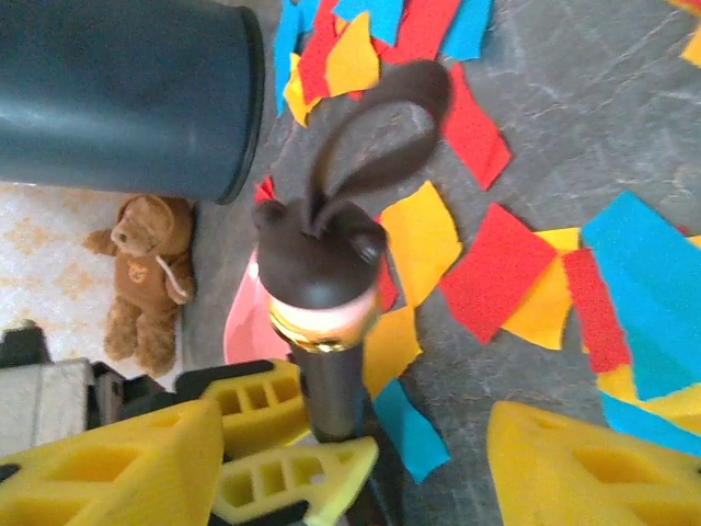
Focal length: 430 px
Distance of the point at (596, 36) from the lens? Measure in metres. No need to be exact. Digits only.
0.16
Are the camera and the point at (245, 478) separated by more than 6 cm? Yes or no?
yes
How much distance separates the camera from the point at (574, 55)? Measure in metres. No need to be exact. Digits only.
0.17
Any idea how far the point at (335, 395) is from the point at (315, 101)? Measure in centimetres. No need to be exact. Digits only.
27
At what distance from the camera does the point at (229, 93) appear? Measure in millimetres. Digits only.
418
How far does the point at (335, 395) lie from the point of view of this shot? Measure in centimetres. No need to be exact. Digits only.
13
